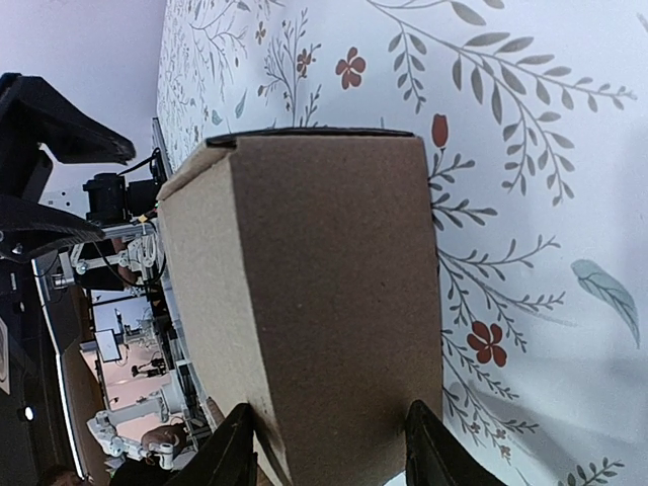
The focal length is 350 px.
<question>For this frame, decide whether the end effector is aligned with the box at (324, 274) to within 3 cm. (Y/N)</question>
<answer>N</answer>
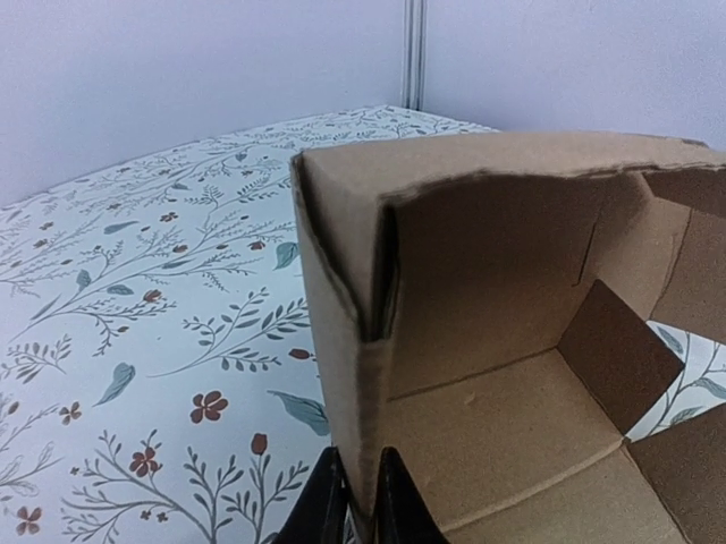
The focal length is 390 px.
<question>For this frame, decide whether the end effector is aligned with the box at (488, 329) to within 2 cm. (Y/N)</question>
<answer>N</answer>
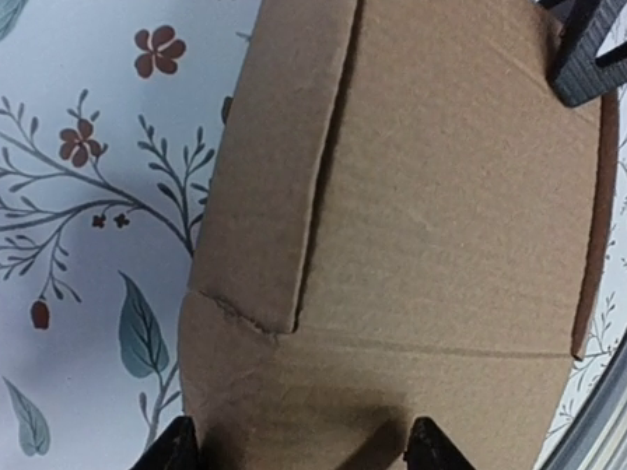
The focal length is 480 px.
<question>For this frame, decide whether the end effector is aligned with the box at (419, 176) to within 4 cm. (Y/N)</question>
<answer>N</answer>
